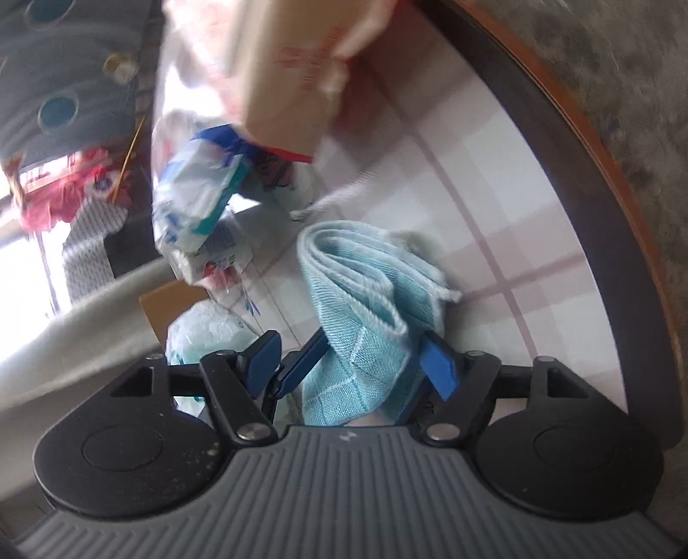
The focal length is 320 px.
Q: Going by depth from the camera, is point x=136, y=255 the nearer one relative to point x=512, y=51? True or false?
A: False.
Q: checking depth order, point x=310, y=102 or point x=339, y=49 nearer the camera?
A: Point x=339, y=49.
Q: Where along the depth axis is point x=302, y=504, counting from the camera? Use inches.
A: 1.6 in.
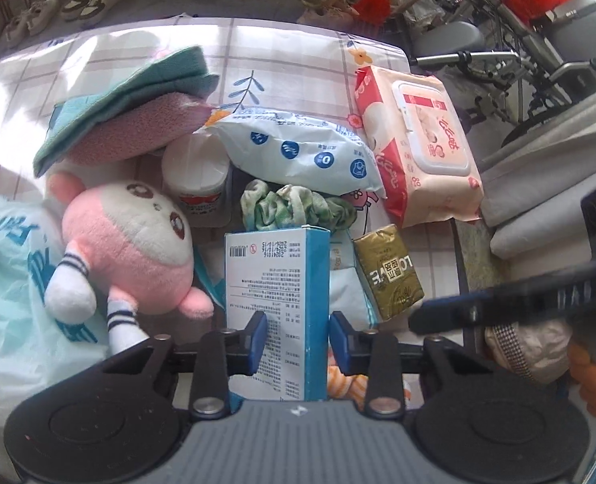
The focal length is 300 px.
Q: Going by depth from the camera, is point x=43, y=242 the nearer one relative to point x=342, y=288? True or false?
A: True.
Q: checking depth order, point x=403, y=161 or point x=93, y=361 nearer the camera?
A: Point x=93, y=361.
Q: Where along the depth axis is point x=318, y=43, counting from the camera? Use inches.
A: 13.3 in.
